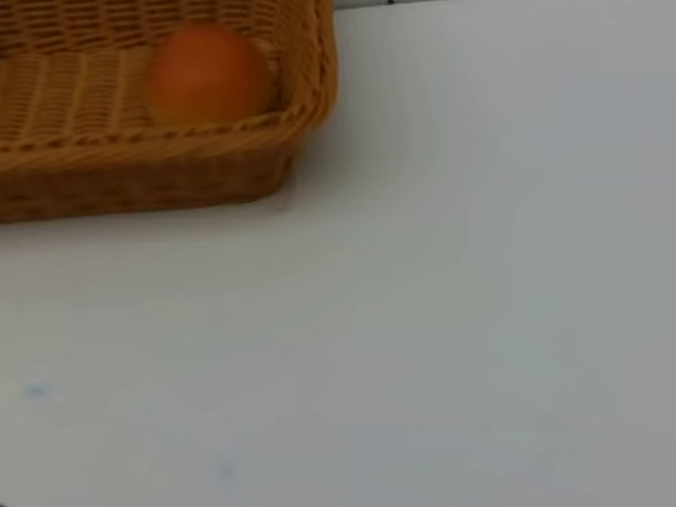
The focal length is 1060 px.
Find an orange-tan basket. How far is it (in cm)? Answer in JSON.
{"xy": [53, 175], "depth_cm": 50.5}
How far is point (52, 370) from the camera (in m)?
0.49
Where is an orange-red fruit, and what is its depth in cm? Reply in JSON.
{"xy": [209, 73], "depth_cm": 54.1}
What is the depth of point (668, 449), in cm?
43.7
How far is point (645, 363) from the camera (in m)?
0.47
